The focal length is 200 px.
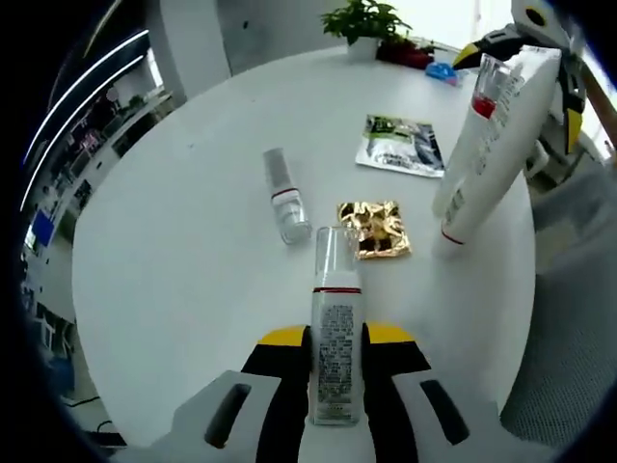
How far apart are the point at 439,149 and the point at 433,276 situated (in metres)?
0.20

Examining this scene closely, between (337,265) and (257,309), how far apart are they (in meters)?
0.09

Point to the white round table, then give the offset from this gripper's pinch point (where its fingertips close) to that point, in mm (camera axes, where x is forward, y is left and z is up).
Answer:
(174, 270), offset (54, 170, 14)

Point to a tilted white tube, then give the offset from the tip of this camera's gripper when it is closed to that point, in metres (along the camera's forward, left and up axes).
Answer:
(482,164), offset (-0.038, -0.090, 0.092)

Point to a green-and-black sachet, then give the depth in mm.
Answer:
[402, 145], 252 mm

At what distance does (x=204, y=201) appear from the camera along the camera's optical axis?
0.23 meters

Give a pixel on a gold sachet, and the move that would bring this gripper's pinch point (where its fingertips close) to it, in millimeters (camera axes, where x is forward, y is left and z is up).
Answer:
(374, 229), offset (63, -45, 59)

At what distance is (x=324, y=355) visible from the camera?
9.2 cm

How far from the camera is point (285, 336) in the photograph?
0.09 m

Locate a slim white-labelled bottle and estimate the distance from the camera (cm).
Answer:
(335, 362), 8.9 cm

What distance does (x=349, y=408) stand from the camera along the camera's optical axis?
7.6 cm

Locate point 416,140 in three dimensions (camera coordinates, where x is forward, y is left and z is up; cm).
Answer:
(26.0, -13.2, 14.5)

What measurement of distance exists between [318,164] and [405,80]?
0.51 metres

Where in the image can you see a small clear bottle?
(287, 198)

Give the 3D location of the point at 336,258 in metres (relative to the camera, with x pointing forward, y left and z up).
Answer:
(0.116, -0.005, -0.011)

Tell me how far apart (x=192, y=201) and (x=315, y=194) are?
0.566ft

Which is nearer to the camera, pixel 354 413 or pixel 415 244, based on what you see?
pixel 354 413

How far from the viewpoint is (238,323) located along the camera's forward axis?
151mm

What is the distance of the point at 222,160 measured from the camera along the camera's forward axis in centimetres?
27.0

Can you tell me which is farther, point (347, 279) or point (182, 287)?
point (182, 287)

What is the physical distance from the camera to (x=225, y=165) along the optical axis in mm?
262

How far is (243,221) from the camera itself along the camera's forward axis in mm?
205
